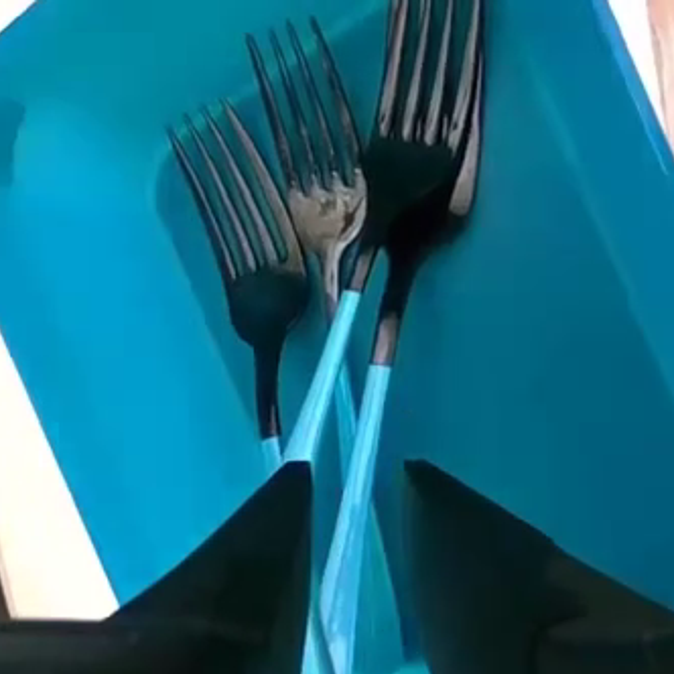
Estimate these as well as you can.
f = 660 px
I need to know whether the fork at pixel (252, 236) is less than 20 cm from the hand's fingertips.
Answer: yes
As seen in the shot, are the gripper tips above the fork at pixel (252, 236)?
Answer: no
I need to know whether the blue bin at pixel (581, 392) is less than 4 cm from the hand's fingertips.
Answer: no
